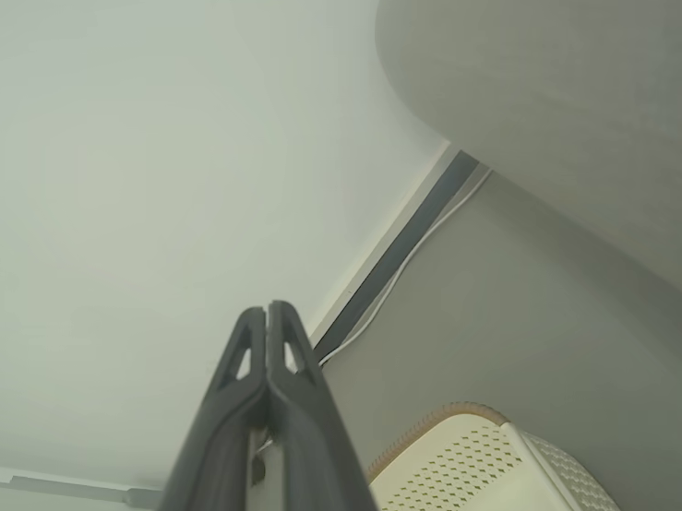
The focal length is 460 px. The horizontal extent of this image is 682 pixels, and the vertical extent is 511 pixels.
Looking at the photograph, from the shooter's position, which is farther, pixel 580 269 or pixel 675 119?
pixel 580 269

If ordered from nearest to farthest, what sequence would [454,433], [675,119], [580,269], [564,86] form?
[675,119]
[564,86]
[454,433]
[580,269]

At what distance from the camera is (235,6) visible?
1.824ft

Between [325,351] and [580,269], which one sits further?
[325,351]

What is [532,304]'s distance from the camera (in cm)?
61.7

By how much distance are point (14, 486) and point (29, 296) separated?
1.478 ft

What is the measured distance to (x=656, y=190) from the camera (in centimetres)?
21.3

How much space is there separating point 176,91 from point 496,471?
0.602m

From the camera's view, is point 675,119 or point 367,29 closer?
point 675,119

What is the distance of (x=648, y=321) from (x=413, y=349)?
12.70 inches

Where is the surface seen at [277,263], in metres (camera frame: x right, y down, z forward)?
(-0.111, 0.013, 0.775)

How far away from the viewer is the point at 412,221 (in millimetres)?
814

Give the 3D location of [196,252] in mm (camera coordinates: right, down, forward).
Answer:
(-234, -7, 711)

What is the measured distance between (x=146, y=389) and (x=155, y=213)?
381 mm

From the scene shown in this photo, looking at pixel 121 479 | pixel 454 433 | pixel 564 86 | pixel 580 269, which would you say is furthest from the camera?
pixel 121 479

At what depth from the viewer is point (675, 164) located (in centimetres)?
19.9

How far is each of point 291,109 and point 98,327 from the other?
480mm

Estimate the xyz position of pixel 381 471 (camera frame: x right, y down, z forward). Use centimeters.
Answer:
(4.3, 23.7, 50.3)

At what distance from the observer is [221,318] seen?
79.6cm

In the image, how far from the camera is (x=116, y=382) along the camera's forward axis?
794 millimetres

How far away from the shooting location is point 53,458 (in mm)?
839

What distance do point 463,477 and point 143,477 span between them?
0.761 m

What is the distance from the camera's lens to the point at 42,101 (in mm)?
525
